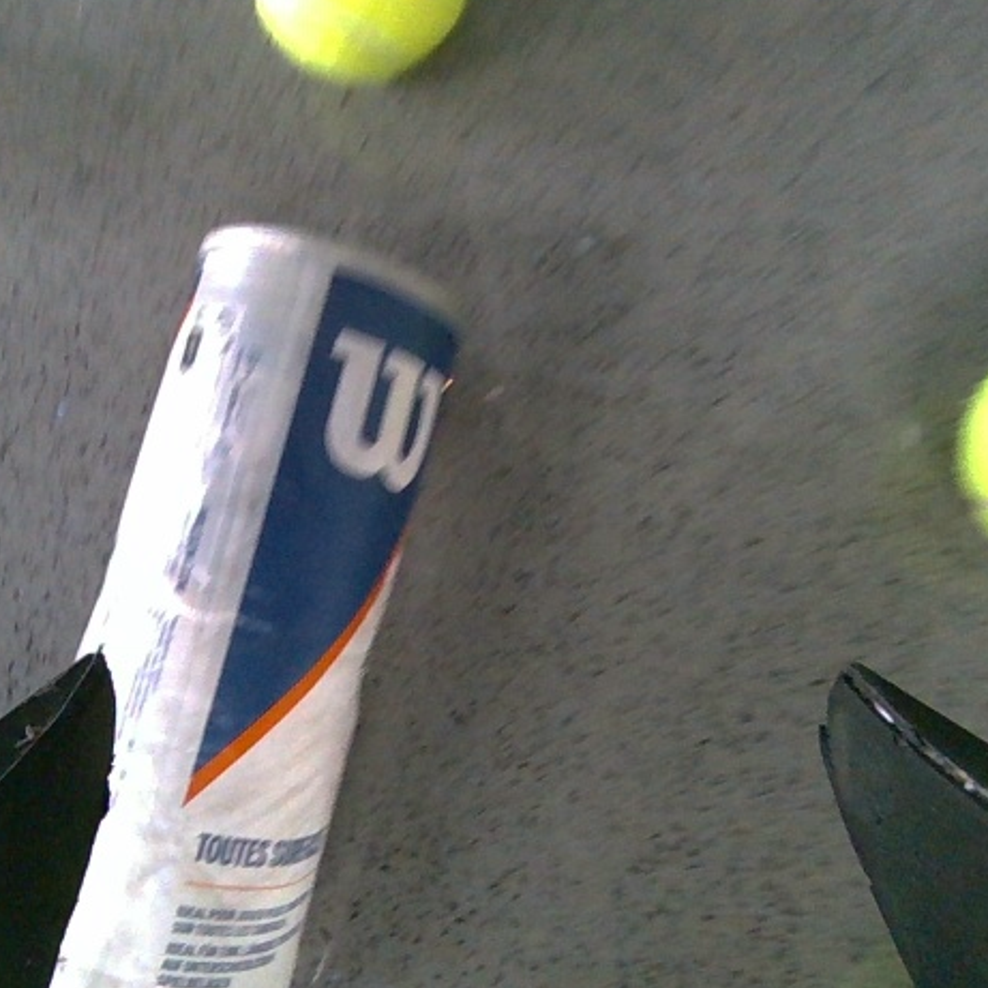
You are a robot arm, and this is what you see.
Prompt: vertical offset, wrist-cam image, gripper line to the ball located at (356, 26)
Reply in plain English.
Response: Just 6.4 cm up.

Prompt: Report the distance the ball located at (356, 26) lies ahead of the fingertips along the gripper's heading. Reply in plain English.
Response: That'd be 20.4 cm.

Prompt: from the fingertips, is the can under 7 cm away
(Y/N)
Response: N

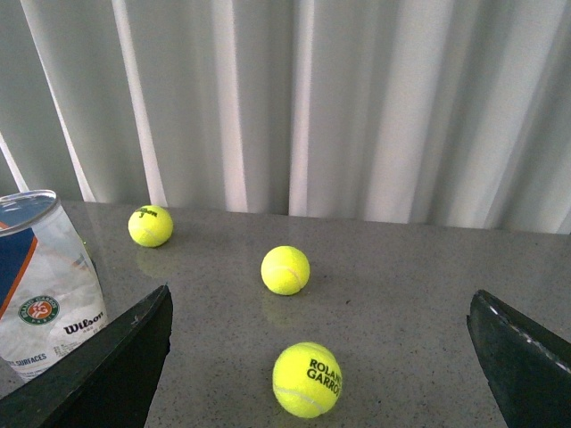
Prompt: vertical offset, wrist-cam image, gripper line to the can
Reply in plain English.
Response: Just 13.1 cm down.

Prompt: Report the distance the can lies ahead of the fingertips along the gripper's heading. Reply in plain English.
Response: That'd be 13.1 cm.

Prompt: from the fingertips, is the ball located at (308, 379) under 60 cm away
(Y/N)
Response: Y

